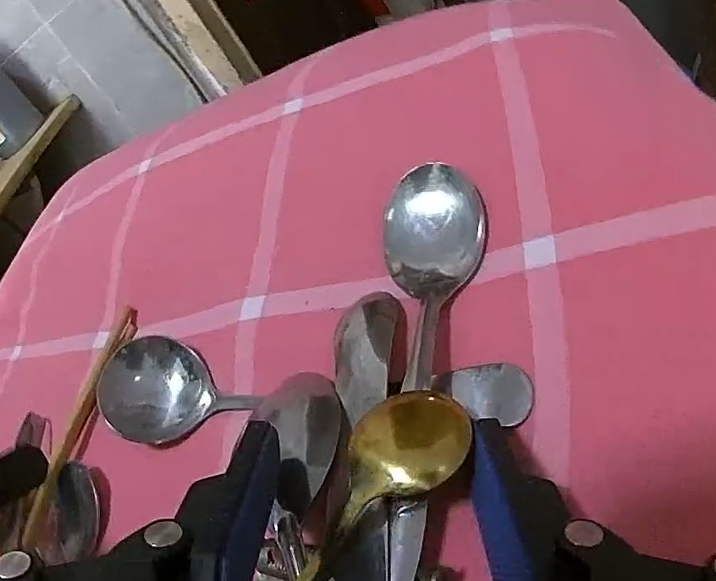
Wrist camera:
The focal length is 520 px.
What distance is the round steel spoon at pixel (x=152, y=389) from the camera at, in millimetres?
The round steel spoon at pixel (x=152, y=389) sits about 168 mm away.

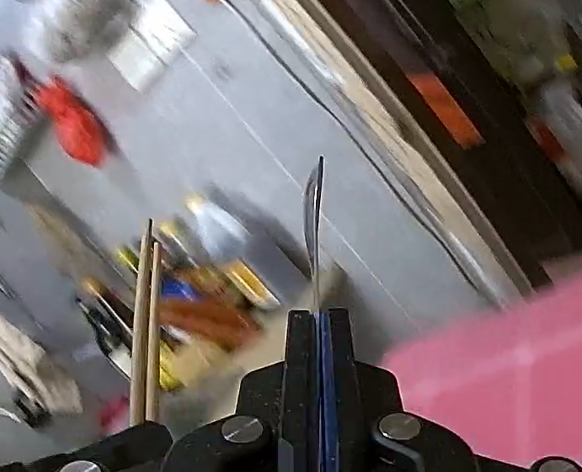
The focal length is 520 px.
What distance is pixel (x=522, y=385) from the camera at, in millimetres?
Pixel (x=522, y=385) sits about 355 mm away.

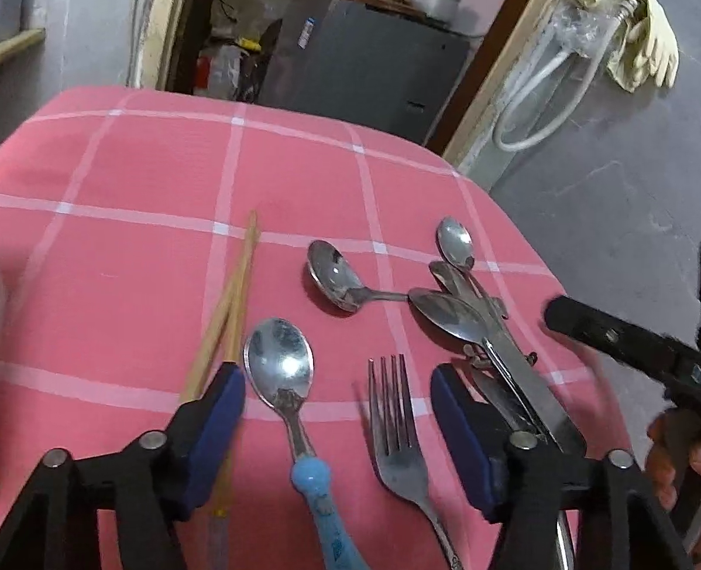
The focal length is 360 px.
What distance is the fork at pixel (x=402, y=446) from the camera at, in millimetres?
The fork at pixel (x=402, y=446) sits about 148 mm away.

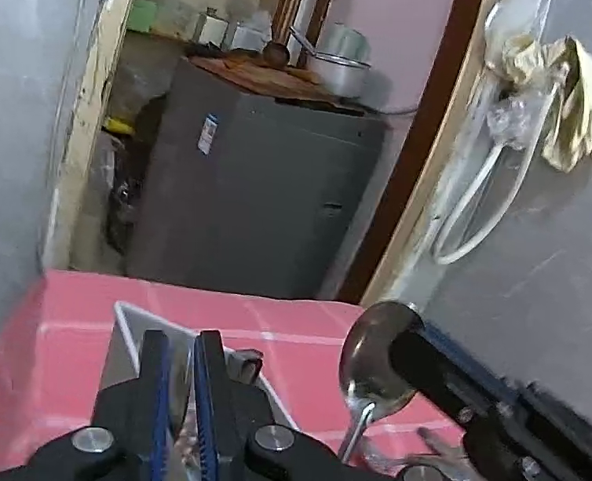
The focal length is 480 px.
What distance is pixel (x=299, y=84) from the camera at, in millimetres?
Pixel (x=299, y=84) sits about 1305 mm away.

